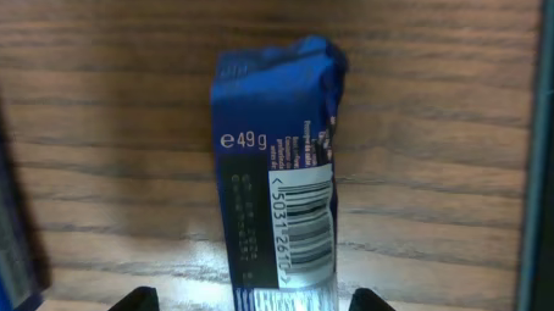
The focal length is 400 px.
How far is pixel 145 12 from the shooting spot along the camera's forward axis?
4.36 inches

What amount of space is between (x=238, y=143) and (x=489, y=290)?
0.331 ft

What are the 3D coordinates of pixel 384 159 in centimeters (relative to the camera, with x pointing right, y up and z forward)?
(3.3, -0.1, 12.3)

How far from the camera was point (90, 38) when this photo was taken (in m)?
0.111

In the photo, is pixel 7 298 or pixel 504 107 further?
pixel 504 107

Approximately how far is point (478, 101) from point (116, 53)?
108 millimetres

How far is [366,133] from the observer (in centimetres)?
12.2

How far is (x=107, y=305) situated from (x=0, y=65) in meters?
0.081

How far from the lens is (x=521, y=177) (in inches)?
5.01

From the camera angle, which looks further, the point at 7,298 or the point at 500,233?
the point at 500,233

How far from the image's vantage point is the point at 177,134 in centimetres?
11.7

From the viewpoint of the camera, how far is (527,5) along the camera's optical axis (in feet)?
0.388

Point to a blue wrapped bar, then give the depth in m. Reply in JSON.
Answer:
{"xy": [277, 193], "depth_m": 0.094}

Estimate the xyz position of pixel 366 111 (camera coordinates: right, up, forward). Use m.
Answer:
(0.026, 0.013, 0.120)

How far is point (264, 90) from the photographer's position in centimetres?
9.6

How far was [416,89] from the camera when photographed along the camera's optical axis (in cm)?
12.0
